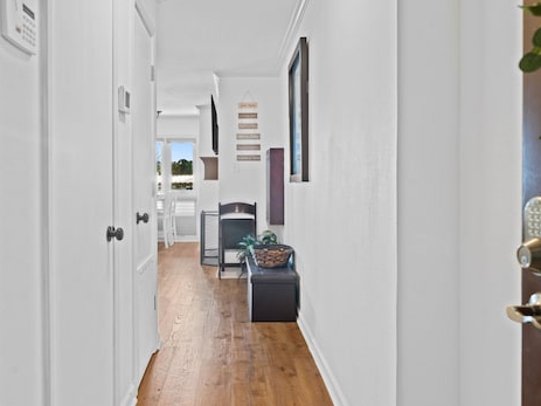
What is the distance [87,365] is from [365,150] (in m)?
1.37

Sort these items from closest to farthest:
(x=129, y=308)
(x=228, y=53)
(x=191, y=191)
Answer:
(x=129, y=308), (x=228, y=53), (x=191, y=191)

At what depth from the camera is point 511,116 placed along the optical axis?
1366 millimetres

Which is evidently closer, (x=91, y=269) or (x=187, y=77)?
(x=91, y=269)

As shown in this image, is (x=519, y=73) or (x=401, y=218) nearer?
(x=519, y=73)

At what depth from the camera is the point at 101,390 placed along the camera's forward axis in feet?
6.61

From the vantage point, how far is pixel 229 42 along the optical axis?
4939 mm

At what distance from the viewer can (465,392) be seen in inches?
63.5

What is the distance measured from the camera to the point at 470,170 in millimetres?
1588

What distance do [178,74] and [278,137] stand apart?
4.96ft

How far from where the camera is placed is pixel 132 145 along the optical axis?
266cm

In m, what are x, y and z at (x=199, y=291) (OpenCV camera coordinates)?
(-0.78, 0.97, 5.49)

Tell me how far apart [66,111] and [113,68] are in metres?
0.74

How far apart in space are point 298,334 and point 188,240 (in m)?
6.66

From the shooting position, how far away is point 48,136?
135 cm

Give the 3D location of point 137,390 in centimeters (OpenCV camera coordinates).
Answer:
(-73, 103, 277)

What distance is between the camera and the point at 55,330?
1.44 metres

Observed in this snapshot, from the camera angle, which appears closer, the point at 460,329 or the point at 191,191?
the point at 460,329

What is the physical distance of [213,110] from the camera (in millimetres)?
7697

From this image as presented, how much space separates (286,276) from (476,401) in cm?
284

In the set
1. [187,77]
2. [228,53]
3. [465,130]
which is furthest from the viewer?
[187,77]

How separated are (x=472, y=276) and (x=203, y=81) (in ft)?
18.8

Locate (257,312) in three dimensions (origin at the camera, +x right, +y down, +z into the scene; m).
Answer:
(-0.11, 0.94, 4.35)
